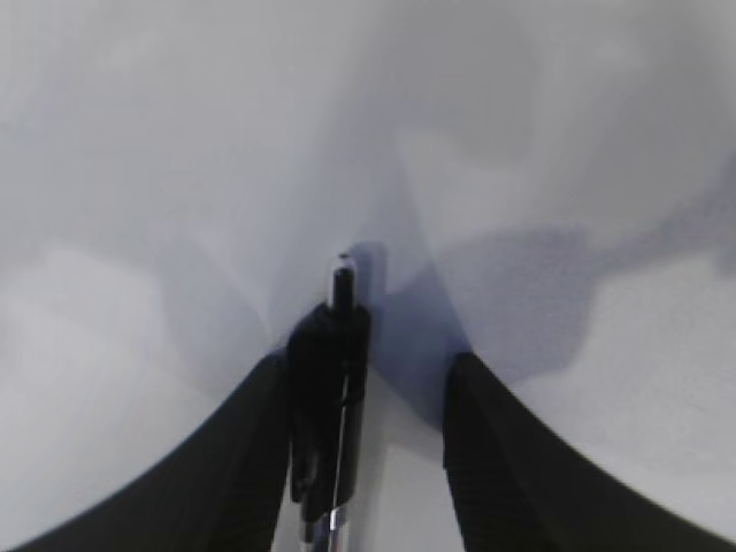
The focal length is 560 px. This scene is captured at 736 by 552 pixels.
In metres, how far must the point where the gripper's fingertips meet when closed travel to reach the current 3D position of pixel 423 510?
0.037

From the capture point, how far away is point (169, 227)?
0.107 metres

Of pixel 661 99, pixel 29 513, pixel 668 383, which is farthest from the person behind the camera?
pixel 29 513

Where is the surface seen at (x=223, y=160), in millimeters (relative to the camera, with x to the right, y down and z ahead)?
(-26, -17, 102)

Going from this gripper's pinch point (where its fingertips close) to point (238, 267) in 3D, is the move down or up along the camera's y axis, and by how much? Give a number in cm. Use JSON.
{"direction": "up", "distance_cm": 2.3}

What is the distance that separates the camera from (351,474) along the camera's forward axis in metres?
0.118

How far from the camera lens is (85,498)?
13.3 centimetres

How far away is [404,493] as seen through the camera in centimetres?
12.9

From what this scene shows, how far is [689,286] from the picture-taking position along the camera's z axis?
107 millimetres

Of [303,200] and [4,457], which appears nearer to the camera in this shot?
[303,200]

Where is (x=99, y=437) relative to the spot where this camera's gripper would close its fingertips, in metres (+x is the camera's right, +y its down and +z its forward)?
(-0.059, 0.015, 0.005)

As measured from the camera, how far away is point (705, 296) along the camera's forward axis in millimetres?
108

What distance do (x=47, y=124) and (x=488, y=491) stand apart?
0.318 ft

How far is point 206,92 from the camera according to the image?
0.098 metres

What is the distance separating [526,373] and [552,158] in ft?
0.146

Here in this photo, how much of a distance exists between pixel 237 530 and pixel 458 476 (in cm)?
4.8

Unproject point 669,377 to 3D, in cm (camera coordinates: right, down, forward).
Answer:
(6.1, 2.5, 11.5)

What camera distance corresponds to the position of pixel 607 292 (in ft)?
0.357

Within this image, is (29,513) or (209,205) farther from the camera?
(29,513)

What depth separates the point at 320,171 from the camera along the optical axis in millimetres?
102

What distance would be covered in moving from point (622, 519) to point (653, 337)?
56 mm

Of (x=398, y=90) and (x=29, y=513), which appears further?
(x=29, y=513)

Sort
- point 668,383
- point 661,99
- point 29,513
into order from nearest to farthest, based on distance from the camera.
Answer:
point 661,99 < point 668,383 < point 29,513

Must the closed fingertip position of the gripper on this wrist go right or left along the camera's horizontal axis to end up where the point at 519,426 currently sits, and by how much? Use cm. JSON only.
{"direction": "right", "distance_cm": 2.4}

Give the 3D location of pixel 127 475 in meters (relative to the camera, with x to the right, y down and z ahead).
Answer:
(-0.056, 0.051, 0.130)

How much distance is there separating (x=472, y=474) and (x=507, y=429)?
16 millimetres

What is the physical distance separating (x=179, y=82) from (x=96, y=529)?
0.227 ft
